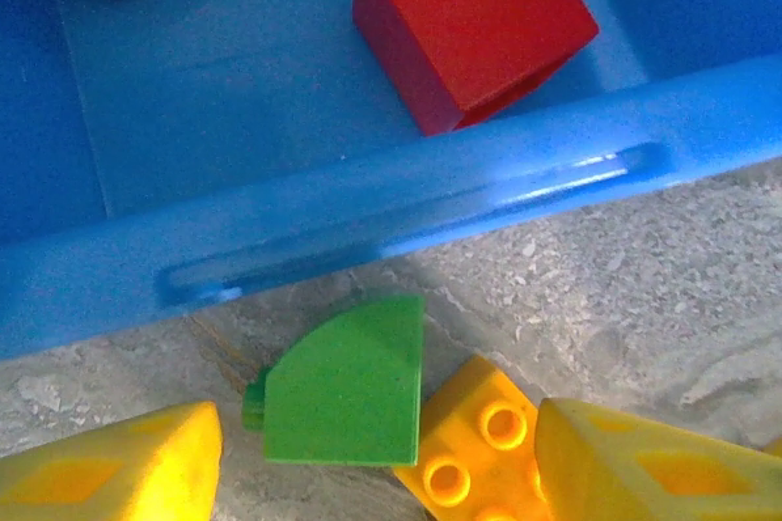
Question: If objects were handed over in order from the top of the image to the bottom, which of the green lego at (343, 386) or the red lego at (468, 13) would be handed over first?
Answer: the red lego

Question: If a reach ended at the red lego at (468, 13) instead of the green lego at (343, 386), which way must the arm go to fix it, left or right?
Answer: left

Question: If the wrist camera were rolled a half turn about its viewing axis before the shot, which side of the red lego at (468, 13) would the green lego at (343, 386) appear on, right or left?
Answer: right

